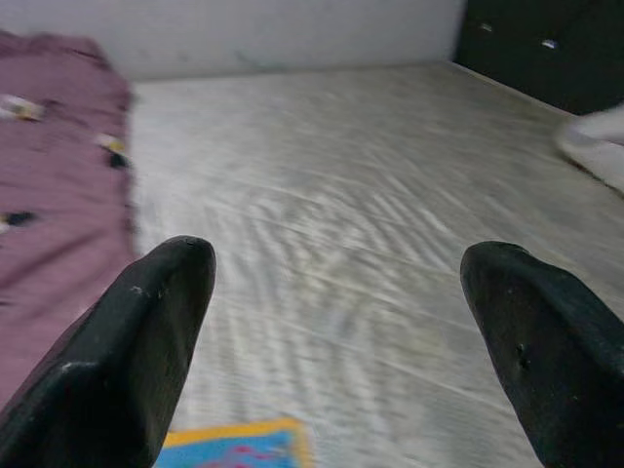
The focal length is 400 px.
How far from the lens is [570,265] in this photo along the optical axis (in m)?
0.622

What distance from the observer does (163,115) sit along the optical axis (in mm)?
1004

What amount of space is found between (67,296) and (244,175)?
39.6cm

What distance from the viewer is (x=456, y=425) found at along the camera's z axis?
0.411 meters

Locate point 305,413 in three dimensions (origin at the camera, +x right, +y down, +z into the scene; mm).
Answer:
(-11, 188, 413)

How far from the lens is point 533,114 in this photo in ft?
3.773

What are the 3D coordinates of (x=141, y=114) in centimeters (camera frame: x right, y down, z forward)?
(-44.2, -30.4, 100.3)

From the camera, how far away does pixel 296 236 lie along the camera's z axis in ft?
2.119

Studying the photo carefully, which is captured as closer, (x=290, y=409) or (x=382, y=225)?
(x=290, y=409)

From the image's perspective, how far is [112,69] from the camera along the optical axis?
1.168 meters

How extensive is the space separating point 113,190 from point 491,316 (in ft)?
2.374

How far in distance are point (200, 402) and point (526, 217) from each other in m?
0.628

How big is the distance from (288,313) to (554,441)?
46.3 cm

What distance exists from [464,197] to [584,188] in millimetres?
283

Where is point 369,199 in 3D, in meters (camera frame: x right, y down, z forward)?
(0.100, -0.065, 0.744)

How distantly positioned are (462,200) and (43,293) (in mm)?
691

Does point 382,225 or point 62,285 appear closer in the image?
point 62,285

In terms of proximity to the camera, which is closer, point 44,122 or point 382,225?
point 382,225

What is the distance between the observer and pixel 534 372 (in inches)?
2.85

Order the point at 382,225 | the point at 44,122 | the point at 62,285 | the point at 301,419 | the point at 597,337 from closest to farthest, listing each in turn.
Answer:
1. the point at 597,337
2. the point at 301,419
3. the point at 62,285
4. the point at 382,225
5. the point at 44,122

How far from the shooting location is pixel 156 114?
1.008 metres

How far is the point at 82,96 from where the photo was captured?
0.962 metres

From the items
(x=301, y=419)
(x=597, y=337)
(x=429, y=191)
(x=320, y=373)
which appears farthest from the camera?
(x=429, y=191)
